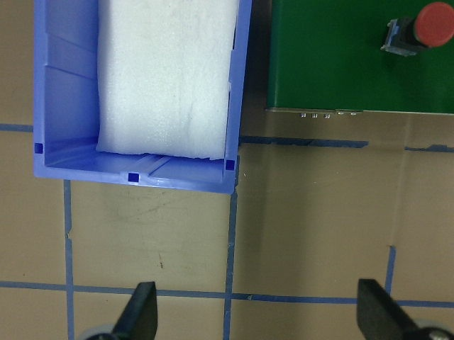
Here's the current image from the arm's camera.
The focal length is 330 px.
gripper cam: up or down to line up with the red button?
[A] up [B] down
A
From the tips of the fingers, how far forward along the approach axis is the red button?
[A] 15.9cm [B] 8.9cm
A
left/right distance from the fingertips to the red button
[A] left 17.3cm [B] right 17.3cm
B
